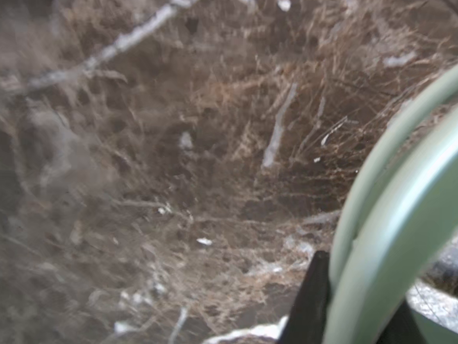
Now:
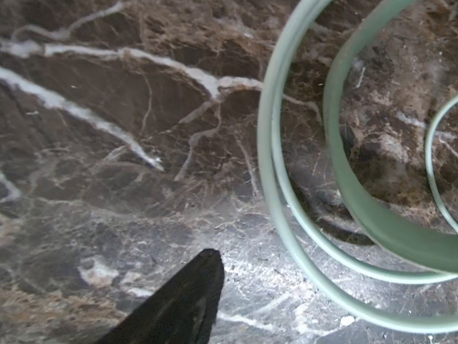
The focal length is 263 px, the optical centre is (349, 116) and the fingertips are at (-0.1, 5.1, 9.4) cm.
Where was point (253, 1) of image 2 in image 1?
[263, 236]
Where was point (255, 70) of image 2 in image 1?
[301, 297]
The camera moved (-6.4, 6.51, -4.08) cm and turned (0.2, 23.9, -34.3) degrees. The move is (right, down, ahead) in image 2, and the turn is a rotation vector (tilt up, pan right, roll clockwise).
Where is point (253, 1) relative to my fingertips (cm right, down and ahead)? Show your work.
Match in image 1: (263, 236)
Lens distortion: small
Without the rotation = (263, 236) rotated by (-0.2, -23.9, 34.3) degrees = (37, 146)
Parallax in x = 37 − 253 = -216 px
Pixels from centre = 37 − 349 = -312 px
Depth = (focal length × move right − pixels from centre × move ahead) ÷ parallax = (263 × (-6.4) − (-312) × (-4.08)) ÷ (-216) = (-1683.2 − 1272.96) ÷ (-216) = -2956.16 ÷ (-216) = 13.7 cm
Right of the camera ≈ -5.0 cm
Down from the camera ≈ -5.6 cm
Offset = (right, down, depth) − fingertips = (-5.0, -5.6, 13.7) − (-0.1, 5.1, 9.4) = (-4.9, -10.7, 4.3) cm
If I closed now, would that point be between the fingertips? no
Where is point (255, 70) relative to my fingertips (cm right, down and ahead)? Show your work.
Match in image 1: (301, 297)
Lens distortion: small
Without the rotation = (301, 297) rotated by (-0.2, -23.9, 34.3) degrees = (41, 238)
Parallax in x = 41 − 255 = -214 px
Pixels from centre = 41 − 349 = -308 px
Depth = (focal length × move right − pixels from centre × move ahead) ÷ parallax = (263 × (-6.4) − (-308) × (-4.08)) ÷ (-214) = (-1683.2 − 1256.64) ÷ (-214) = -2939.84 ÷ (-214) = 13.7 cm
Right of the camera ≈ -4.9 cm
Down from the camera ≈ -2.2 cm
Offset = (right, down, depth) − fingertips = (-4.9, -2.2, 13.7) − (-0.1, 5.1, 9.4) = (-4.8, -7.3, 4.3) cm
If I closed now, would that point be between the fingertips? no
